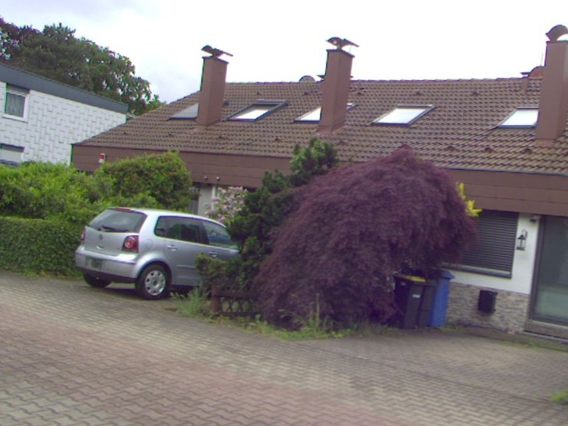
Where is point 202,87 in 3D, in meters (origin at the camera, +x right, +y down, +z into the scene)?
(-2.34, -3.57, 20.59)

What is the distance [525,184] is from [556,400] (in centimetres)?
657

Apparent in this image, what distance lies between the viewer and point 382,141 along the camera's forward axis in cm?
1604

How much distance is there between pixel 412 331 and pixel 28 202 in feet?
25.3

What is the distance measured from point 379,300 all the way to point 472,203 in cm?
299

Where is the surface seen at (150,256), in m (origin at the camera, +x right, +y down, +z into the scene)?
(-2.09, 0.69, 10.97)

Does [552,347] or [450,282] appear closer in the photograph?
[552,347]

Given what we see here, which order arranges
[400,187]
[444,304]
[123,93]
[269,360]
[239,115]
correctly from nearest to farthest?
1. [269,360]
2. [400,187]
3. [444,304]
4. [239,115]
5. [123,93]

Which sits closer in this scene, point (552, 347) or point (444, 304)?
point (552, 347)

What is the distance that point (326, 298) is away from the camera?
9578mm

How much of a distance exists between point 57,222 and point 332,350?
22.3 feet

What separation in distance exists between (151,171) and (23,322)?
28.8 feet

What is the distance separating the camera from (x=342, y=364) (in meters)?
7.40

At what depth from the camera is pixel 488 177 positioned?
12786mm

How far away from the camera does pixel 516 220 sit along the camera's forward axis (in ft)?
41.5

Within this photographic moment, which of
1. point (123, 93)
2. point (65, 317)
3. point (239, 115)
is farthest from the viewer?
point (123, 93)

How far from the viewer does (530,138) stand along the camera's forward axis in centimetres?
1411

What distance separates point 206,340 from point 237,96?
16.8 metres

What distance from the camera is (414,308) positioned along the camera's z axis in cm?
1134

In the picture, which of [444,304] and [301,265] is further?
[444,304]

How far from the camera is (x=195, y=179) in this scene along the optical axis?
1807cm

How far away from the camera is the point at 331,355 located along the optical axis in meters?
7.94

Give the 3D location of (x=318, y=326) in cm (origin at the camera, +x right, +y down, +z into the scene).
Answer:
(50, 154, 922)
